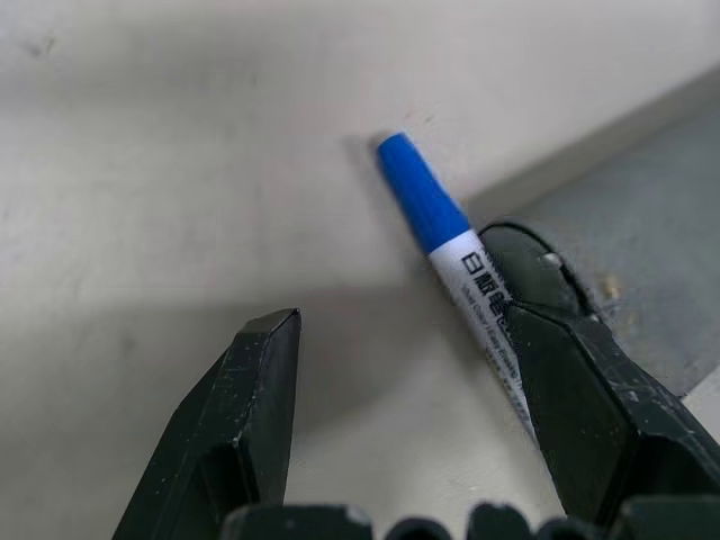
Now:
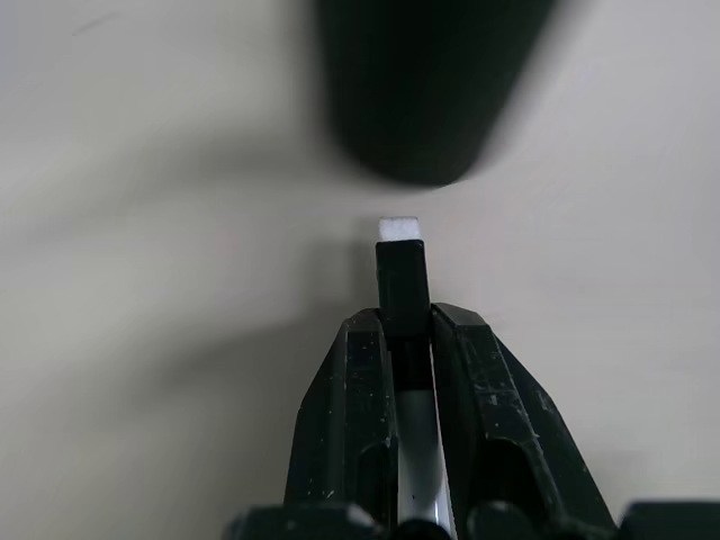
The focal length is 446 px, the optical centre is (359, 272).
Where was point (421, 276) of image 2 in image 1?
moved
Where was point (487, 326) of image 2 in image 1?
on the gripper
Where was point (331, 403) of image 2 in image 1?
on the gripper
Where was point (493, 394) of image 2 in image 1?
on the gripper
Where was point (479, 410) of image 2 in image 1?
on the gripper
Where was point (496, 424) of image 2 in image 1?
on the gripper
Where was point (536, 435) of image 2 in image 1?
on the gripper
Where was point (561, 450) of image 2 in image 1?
on the gripper
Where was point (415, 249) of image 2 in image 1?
moved
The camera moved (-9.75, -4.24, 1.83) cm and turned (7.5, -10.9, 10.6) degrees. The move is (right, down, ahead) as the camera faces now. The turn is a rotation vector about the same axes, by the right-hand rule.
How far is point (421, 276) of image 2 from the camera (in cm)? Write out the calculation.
Same point in image 1: it moved, so can't triangulate
Estimated depth: about 9.8 cm
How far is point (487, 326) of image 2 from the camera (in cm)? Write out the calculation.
Same point in image 1: it moves with the camera, so can't triangulate
Estimated depth: about 8.1 cm
